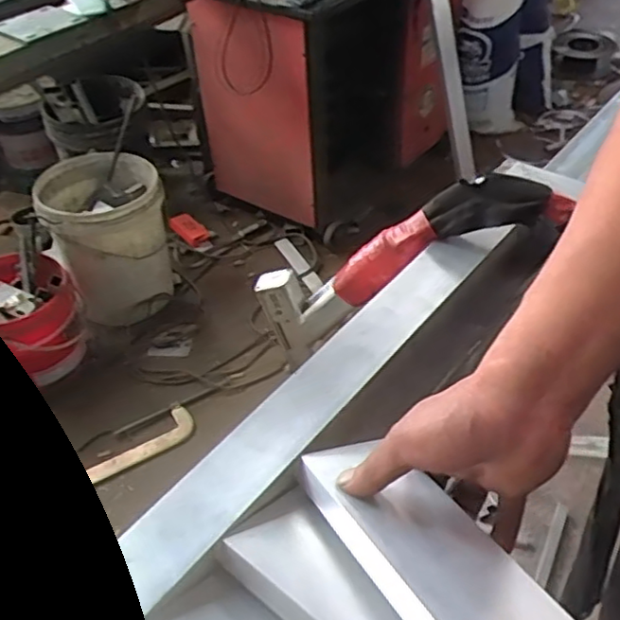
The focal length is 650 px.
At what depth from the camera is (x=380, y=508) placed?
415 millimetres

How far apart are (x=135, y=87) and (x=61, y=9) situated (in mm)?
810

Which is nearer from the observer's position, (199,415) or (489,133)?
(199,415)

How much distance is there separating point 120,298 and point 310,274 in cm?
55.1

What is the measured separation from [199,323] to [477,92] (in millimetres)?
1369

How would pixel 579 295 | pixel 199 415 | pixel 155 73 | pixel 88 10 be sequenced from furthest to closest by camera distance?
pixel 155 73, pixel 199 415, pixel 88 10, pixel 579 295

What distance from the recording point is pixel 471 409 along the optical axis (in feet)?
1.197

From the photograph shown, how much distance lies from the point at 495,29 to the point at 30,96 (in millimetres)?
1558

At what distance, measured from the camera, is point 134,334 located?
5.879 ft

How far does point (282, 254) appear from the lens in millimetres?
2083

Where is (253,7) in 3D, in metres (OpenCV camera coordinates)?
(-0.140, -0.745, 1.619)

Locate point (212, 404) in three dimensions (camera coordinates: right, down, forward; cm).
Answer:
(-24.1, 23.4, 161.7)

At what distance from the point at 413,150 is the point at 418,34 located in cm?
44.1

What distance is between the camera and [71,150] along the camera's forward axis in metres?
1.913

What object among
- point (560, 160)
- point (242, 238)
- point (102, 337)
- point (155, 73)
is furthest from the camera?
point (155, 73)

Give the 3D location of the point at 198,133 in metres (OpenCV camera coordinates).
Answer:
(-0.406, -0.639, 2.390)

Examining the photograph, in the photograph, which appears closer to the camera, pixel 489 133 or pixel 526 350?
pixel 526 350

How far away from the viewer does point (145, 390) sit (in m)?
1.637

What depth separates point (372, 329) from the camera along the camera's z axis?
20.71 inches

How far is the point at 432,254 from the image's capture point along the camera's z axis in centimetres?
59.8

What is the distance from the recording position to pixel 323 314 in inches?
27.68

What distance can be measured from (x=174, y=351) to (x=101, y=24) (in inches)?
31.61

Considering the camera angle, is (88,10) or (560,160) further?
(88,10)
